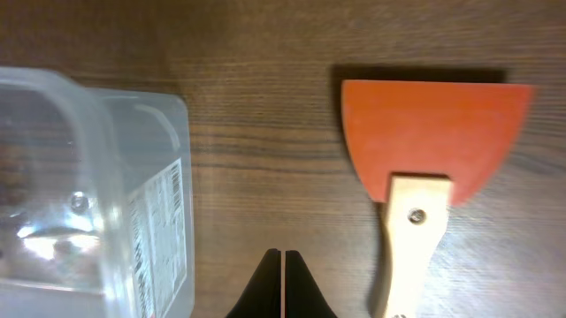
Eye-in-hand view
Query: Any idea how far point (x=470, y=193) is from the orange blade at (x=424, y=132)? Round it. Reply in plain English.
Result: The straight-line distance between point (x=470, y=193) and the orange blade at (x=424, y=132) is 5 cm.
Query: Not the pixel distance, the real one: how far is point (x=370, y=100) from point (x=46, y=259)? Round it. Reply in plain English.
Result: The distance from point (x=370, y=100) to point (x=46, y=259) is 27 cm.
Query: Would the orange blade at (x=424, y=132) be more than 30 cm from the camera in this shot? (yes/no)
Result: no
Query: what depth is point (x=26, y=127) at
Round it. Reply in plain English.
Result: The camera sees point (x=26, y=127) at a depth of 20 cm.
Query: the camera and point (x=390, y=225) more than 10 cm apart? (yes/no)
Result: yes
